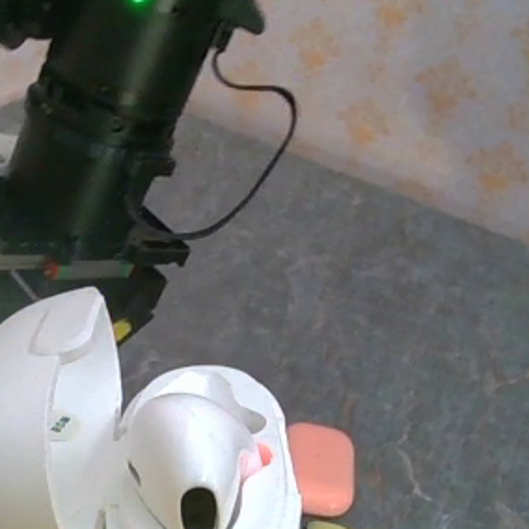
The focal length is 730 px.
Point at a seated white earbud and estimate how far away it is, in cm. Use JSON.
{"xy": [185, 449], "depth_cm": 6.9}
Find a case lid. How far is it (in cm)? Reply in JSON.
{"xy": [30, 414], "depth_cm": 6.8}
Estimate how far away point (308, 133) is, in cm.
80.7
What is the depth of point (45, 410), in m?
0.068
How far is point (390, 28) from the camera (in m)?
0.701
